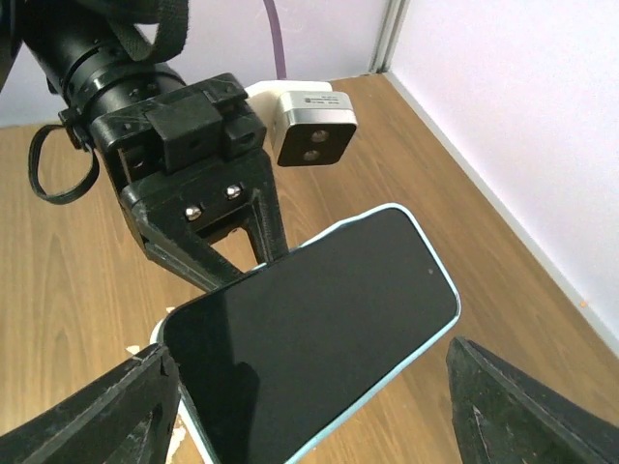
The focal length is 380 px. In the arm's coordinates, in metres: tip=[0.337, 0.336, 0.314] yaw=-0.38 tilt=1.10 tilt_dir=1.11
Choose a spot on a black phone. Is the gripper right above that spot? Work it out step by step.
Black phone: at (280, 353)
Going straight down, the gripper lands at: (289, 416)
Error right in the picture ≈ -0.005 m
Error up in the picture ≈ 0.023 m
Picture right, in the arm's axes = (cos(yaw), sin(yaw)) = (cos(-0.38), sin(-0.38)) = (0.929, -0.371)
Picture up, in the arm's axes = (-sin(yaw), cos(yaw)) = (0.371, 0.929)
Move = error right * picture right + error up * picture up = -0.005 * (0.929, -0.371) + 0.023 * (0.371, 0.929) = (0.004, 0.023) m
Target = tip + move = (0.337, 0.336) + (0.004, 0.023) = (0.341, 0.359) m
Distance to move = sqrt(0.004^2 + 0.023^2) = 0.023 m
Lined up (within 0.02 m)? 0.023 >= 0.02, so no
